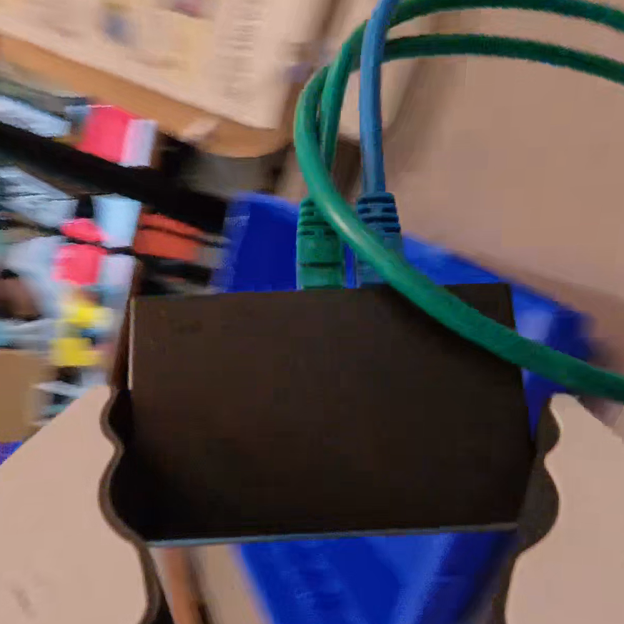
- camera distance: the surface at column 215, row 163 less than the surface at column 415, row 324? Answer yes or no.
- no
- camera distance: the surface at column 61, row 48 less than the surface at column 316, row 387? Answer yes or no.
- no
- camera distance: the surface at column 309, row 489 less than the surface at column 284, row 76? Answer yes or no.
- yes
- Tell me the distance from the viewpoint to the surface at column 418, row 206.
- 45.1 centimeters
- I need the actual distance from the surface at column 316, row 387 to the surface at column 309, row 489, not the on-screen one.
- 2.2 centimeters
